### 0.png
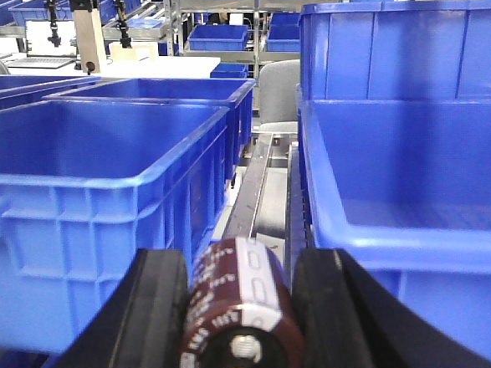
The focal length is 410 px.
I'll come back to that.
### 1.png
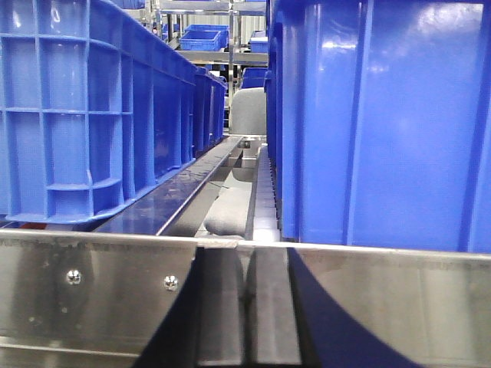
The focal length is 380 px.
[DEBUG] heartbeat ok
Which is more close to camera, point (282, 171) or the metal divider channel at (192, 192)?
point (282, 171)

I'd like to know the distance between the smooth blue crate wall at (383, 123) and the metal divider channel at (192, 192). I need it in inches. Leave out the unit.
9

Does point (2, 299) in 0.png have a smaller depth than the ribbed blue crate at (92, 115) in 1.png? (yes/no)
No.

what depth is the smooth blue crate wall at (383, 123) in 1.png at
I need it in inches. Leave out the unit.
9

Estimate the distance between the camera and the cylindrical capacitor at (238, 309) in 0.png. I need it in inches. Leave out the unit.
4

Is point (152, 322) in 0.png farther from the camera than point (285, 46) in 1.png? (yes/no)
No.

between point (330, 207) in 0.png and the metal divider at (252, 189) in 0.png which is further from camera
metal divider at (252, 189) in 0.png

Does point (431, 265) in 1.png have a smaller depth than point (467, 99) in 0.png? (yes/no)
Yes.

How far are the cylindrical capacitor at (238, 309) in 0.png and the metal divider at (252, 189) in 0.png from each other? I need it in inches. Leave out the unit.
26

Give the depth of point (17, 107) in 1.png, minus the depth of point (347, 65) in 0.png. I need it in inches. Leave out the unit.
-14

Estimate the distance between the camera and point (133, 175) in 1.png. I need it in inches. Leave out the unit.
13

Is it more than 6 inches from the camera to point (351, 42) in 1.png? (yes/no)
Yes.

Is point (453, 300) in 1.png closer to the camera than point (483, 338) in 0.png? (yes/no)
Yes.

